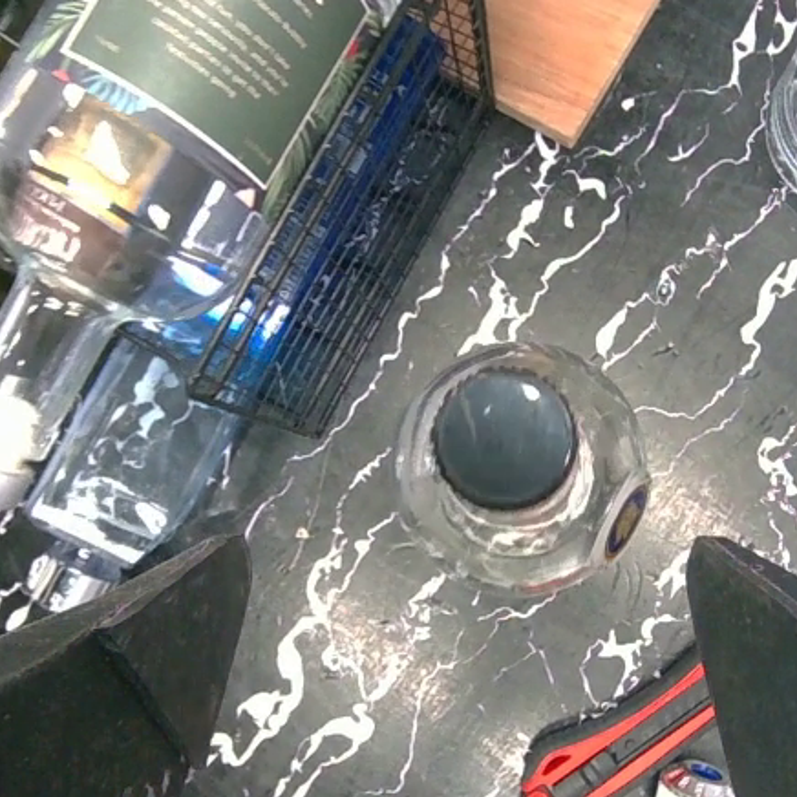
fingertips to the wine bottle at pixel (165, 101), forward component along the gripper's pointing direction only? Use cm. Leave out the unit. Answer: 13.9
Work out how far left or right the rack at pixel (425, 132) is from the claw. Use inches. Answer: left: 0.8
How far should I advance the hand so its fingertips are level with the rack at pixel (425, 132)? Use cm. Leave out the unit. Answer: 31.3
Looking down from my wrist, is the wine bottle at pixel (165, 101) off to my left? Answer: yes
